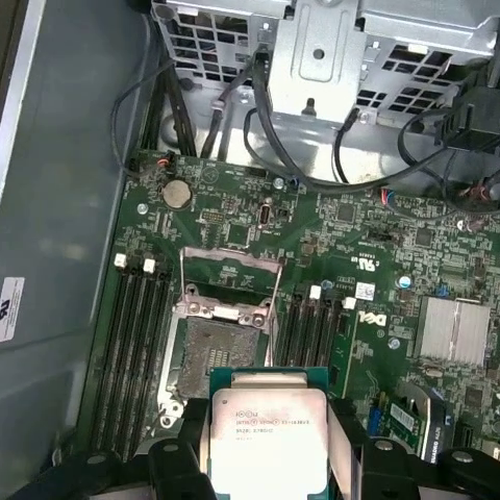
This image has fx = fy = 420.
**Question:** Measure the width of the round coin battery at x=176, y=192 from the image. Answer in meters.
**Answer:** 0.022 m

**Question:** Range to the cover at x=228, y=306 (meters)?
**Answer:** 0.285 m

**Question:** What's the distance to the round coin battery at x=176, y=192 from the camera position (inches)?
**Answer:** 11.7 in

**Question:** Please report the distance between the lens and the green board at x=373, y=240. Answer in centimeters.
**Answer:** 29.7 cm

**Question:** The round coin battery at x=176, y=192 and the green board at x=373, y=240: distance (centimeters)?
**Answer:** 14.5 cm

